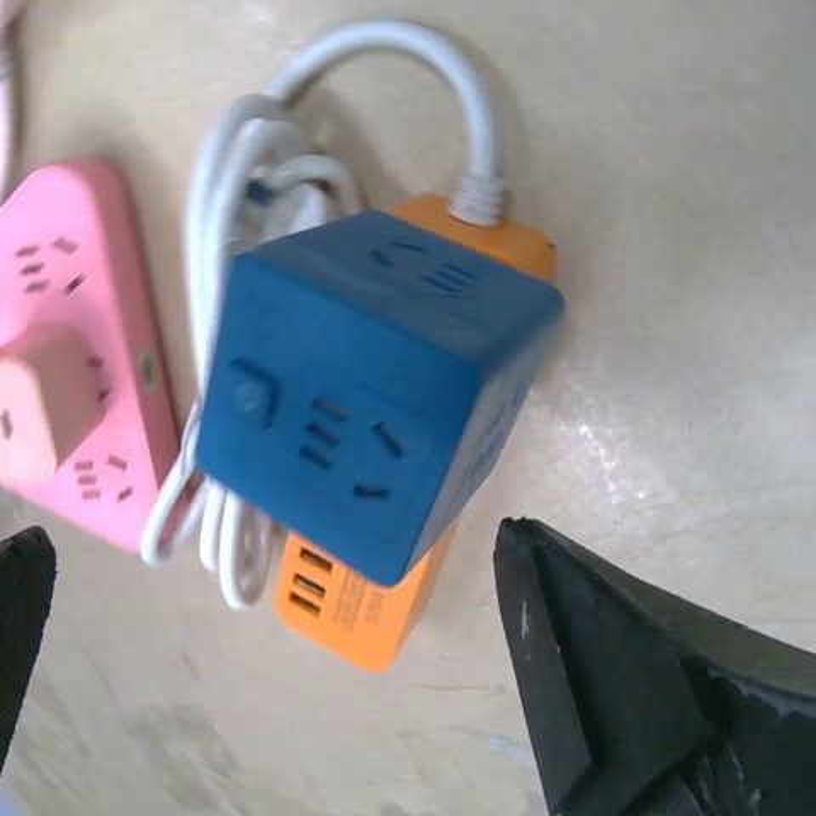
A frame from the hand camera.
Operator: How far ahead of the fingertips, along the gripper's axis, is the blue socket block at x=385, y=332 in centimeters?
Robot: 2.2
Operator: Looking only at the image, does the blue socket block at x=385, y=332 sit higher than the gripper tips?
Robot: yes
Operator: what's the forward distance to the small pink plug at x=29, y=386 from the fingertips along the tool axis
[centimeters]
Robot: 7.4
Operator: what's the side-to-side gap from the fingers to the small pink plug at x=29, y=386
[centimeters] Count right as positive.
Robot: -8.2
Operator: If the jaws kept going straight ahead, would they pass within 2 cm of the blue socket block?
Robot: no
